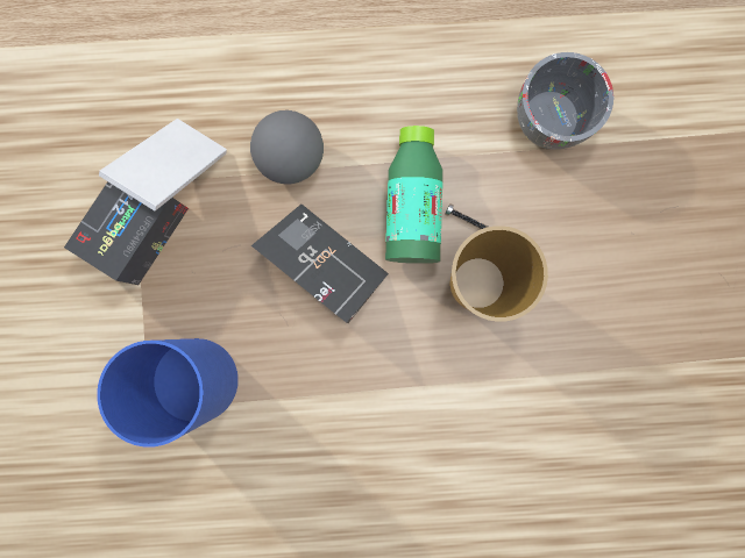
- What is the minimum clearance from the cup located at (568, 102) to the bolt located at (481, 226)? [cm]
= 8.2
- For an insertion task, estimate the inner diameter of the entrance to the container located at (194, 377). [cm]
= 6.9
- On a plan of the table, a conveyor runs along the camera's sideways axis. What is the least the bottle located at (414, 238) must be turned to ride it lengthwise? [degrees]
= 88
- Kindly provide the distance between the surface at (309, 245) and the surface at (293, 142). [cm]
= 8.9
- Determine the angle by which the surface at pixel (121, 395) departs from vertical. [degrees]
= 0
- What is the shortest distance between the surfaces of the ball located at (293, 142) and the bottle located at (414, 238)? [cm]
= 5.8
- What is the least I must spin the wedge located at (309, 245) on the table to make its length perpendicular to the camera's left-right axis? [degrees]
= 51
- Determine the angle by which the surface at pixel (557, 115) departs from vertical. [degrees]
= 90
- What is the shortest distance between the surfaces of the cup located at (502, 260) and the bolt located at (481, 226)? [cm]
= 2.1
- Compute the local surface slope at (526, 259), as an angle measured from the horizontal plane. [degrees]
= 84
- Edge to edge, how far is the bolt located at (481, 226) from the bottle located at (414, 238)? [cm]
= 0.8
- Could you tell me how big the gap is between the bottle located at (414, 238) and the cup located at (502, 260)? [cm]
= 1.2
